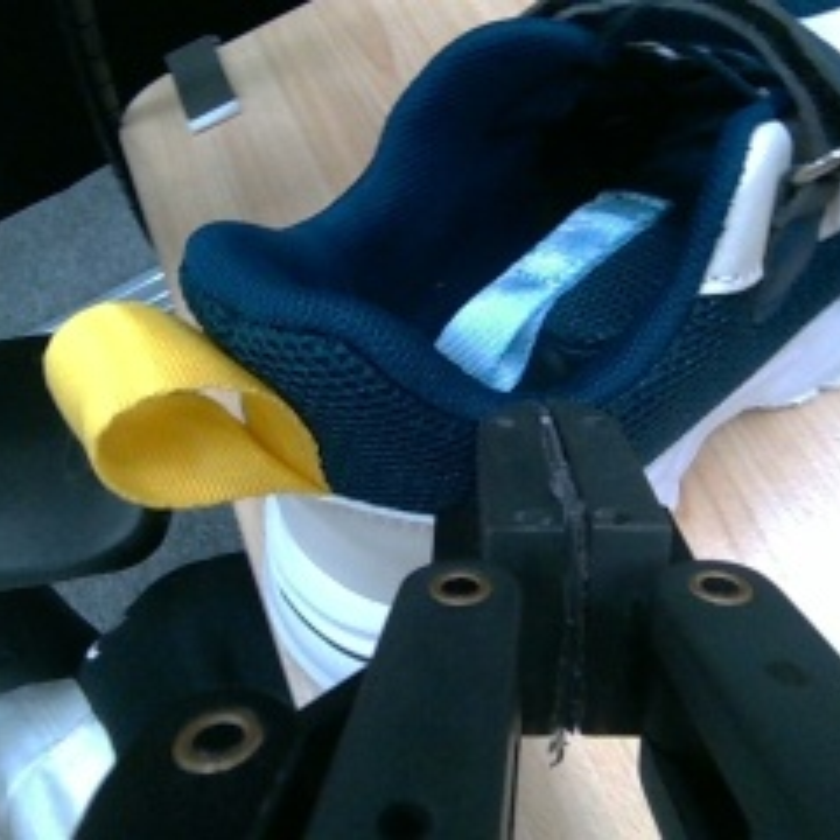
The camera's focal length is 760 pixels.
[request] To crop the sneaker @ x=803, y=204 out of this picture while leaving the strap @ x=187, y=428 in, which edge, left or right, should the crop come from?
[reply] right
[request] If I exchange the positions of the strap @ x=187, y=428 and the sneaker @ x=803, y=204, which way does the sneaker @ x=803, y=204 travel in this photo, left or right?
[reply] left
